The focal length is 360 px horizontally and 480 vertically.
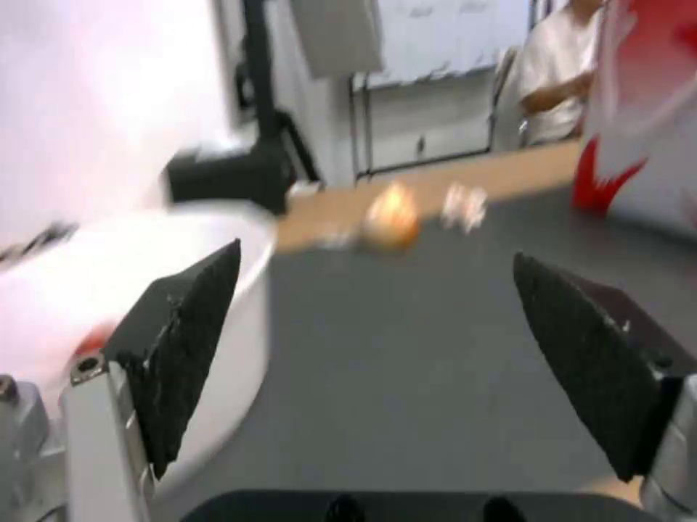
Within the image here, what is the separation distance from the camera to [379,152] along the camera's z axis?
311.0cm

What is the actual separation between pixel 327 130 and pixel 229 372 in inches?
113.21

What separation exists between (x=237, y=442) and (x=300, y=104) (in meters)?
2.816

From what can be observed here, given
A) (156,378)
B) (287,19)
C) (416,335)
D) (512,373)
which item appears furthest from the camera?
(287,19)

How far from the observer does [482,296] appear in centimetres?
38.2

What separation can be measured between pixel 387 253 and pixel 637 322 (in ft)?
1.338

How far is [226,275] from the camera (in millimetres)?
114

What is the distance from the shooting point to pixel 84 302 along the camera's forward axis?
338mm

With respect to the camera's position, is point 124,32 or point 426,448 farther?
point 124,32

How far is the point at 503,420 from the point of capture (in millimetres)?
255

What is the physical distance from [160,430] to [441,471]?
19.6 cm

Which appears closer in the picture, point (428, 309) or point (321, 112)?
point (428, 309)

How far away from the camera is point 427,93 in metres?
3.082

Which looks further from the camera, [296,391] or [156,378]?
[296,391]

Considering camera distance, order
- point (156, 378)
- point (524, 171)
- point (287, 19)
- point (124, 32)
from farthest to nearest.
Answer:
1. point (287, 19)
2. point (524, 171)
3. point (124, 32)
4. point (156, 378)

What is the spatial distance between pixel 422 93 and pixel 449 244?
2847 mm

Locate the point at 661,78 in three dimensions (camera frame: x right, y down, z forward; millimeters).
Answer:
(352, -152, 385)

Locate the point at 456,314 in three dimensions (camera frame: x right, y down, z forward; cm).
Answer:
(11.4, 4.1, 36.3)

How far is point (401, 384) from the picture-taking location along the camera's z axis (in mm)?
292

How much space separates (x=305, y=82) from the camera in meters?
2.809

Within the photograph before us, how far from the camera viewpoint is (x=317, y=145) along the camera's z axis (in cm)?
297.8

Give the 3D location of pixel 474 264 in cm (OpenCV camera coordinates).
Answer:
(16.1, 0.4, 43.9)

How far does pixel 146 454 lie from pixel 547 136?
2233mm
